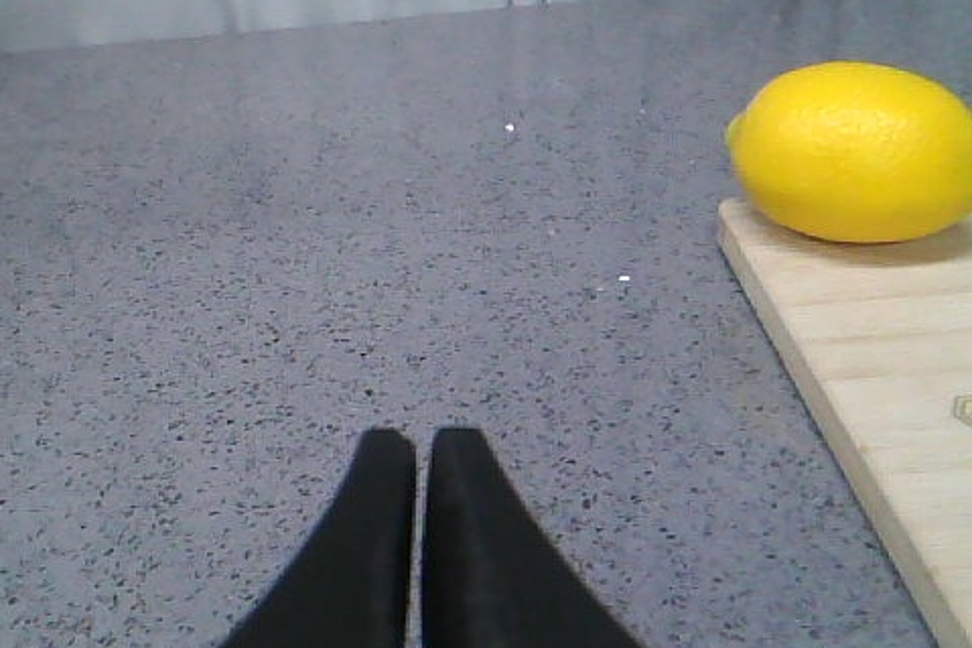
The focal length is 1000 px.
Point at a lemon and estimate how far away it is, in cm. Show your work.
Pixel: (853, 153)
Edges: (864, 63), (864, 240)
Apparent size = 240 − 63 = 177 px
Real size ≈ 6.2 cm
Distance = focal length × real size / apparent size = 1000 × 6.2 / 177 = 35.0 cm
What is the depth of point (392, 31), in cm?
68.7
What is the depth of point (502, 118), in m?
0.546
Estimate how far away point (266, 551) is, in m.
0.295
